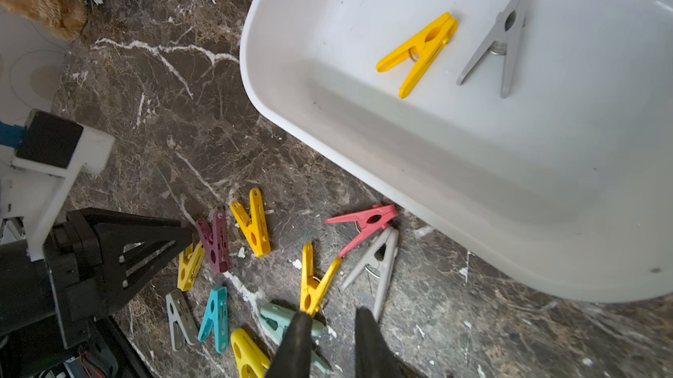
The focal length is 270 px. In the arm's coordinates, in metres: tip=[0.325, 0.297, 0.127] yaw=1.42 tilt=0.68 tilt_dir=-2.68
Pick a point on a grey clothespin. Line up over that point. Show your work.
Grey clothespin: at (379, 267)
Spot straight below the gripper: (333, 325)
Offset right in the picture ≈ -0.010 m, ignoring height (the point only appears right of the landing spot because of the viewpoint)
Offset up in the picture ≈ -0.005 m, ignoring height (the point only appears above the landing spot because of the viewpoint)
Picture right, in the arm's axes = (cos(yaw), sin(yaw)) = (cos(1.42), sin(1.42)) = (0.150, 0.989)
Picture up, in the arm's axes = (-sin(yaw), cos(yaw)) = (-0.989, 0.150)
Move = offset right × picture right + offset up × picture up = -0.010 × (0.150, 0.989) + (-0.005) × (-0.989, 0.150) = (0.003, -0.011) m
Target = tip + move = (0.325, 0.297) + (0.003, -0.011) = (0.328, 0.286) m
Length of the move = √(0.003² + (-0.011)²) = 0.011 m
Lined up already (within 0.02 m)? 0.011 < 0.02, so yes
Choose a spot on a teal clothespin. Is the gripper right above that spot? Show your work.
Teal clothespin: at (215, 318)
Spot straight below the gripper: (333, 325)
Offset right in the picture ≈ -0.171 m
Offset up in the picture ≈ -0.067 m, ignoring height (the point only appears above the landing spot because of the viewpoint)
Picture right, in the arm's axes = (cos(yaw), sin(yaw)) = (cos(1.42), sin(1.42)) = (0.150, 0.989)
Picture up, in the arm's axes = (-sin(yaw), cos(yaw)) = (-0.989, 0.150)
Move = offset right × picture right + offset up × picture up = -0.171 × (0.150, 0.989) + (-0.067) × (-0.989, 0.150) = (0.041, -0.179) m
Target = tip + move = (0.325, 0.297) + (0.041, -0.179) = (0.366, 0.118) m
Length of the move = √(0.041² + (-0.179)²) = 0.184 m
Lined up (within 0.02 m)? 0.184 ≥ 0.02, so no
